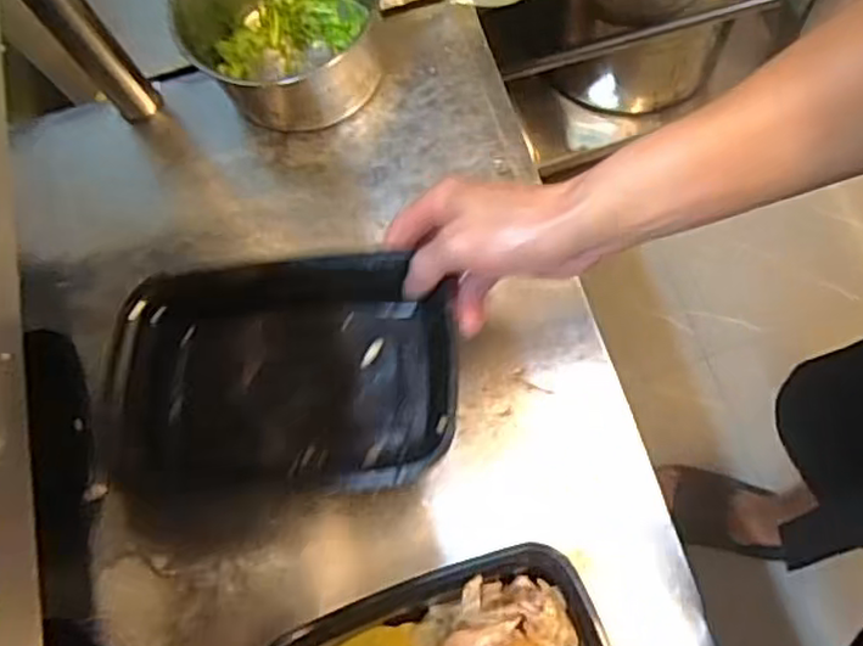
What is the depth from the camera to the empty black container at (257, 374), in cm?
48.9
